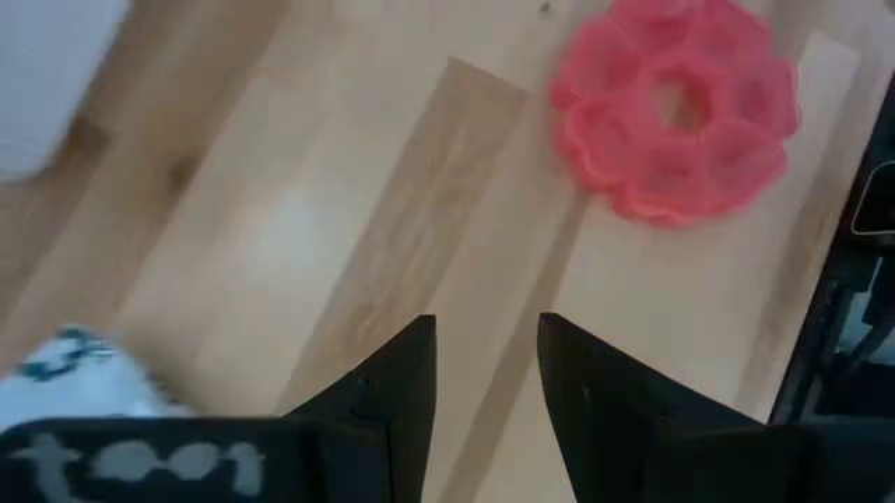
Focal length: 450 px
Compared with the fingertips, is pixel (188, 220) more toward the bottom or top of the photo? top
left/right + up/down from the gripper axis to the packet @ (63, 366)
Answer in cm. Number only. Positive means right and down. (-16.5, 4.8)
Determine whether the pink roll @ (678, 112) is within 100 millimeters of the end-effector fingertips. no
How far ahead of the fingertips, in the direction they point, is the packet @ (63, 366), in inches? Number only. 2.2
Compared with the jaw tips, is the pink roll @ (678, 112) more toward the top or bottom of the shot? top
